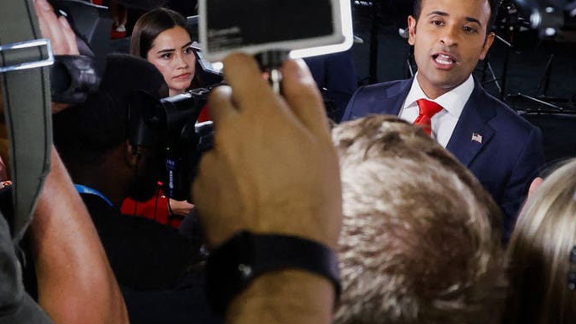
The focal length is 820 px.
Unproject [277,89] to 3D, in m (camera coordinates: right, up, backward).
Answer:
(-0.01, 0.06, -0.71)

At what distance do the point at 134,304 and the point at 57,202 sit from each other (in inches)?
11.4

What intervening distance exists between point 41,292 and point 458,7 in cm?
167

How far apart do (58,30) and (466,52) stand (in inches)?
59.4

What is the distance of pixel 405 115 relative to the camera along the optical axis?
99.2 inches

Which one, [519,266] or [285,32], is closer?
[285,32]

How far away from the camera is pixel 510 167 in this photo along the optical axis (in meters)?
2.33

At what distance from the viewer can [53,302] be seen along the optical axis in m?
1.20

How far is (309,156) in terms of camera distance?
646 millimetres

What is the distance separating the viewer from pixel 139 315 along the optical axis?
138 centimetres

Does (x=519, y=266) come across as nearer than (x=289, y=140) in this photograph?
No

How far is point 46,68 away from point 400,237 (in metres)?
0.54

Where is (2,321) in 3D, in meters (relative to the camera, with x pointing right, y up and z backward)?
(-0.31, -0.17, -0.90)

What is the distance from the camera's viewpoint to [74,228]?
47.6 inches

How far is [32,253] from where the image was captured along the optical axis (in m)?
1.24

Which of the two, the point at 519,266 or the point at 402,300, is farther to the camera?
the point at 519,266

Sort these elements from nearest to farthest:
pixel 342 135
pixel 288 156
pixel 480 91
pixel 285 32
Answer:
pixel 288 156 → pixel 285 32 → pixel 342 135 → pixel 480 91

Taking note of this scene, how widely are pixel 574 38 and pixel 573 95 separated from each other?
21.3 feet

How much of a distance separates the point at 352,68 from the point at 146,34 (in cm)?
85

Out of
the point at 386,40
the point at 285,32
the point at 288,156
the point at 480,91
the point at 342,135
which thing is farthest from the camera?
the point at 386,40

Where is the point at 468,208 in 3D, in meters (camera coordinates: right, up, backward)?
(0.20, -0.05, -0.92)

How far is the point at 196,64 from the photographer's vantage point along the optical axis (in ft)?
11.0

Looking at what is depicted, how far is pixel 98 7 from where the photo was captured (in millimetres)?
1373
